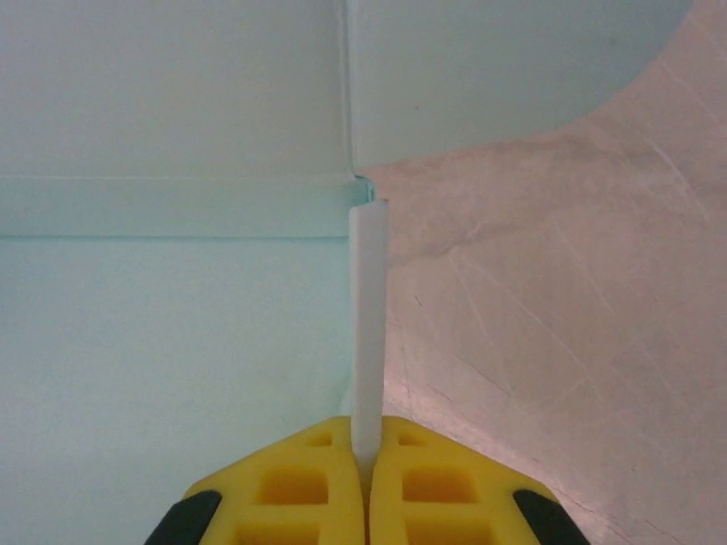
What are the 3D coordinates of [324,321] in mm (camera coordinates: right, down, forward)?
(-9, 12, 116)

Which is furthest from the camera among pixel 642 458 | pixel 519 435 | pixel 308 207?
pixel 519 435

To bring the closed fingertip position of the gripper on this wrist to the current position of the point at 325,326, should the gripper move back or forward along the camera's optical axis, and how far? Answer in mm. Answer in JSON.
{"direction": "forward", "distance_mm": 23}

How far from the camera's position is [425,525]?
58 mm

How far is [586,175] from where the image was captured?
13.7 centimetres

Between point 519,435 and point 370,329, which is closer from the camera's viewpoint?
point 370,329

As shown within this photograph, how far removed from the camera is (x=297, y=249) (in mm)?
117

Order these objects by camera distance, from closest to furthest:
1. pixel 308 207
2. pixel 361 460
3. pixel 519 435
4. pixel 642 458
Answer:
pixel 361 460 → pixel 308 207 → pixel 642 458 → pixel 519 435

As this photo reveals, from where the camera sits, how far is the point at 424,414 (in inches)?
6.96

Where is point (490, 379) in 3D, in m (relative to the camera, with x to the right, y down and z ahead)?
(0.047, 0.038, 0.160)

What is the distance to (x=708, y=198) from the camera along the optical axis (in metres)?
0.12

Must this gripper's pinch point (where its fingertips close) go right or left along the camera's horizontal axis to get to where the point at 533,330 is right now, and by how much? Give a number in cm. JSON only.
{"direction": "right", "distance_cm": 5.8}

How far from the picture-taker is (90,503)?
119 millimetres

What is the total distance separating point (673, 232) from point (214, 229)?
0.13 m

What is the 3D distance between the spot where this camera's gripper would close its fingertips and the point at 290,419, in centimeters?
3.1

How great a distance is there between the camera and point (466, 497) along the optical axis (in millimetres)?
69

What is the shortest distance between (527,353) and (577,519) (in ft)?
0.19

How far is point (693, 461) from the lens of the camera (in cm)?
12.8

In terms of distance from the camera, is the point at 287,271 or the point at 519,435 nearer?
the point at 287,271

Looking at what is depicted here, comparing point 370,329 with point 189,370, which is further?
point 189,370

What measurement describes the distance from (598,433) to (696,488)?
2.8 centimetres

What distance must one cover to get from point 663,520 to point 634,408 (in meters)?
0.03

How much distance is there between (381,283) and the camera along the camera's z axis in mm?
73

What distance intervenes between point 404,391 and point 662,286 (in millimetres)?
97

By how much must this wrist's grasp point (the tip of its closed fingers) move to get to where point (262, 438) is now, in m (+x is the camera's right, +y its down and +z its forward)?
(-0.027, 0.009, 0.025)

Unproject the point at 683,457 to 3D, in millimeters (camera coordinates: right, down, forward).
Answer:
(95, 53, 129)
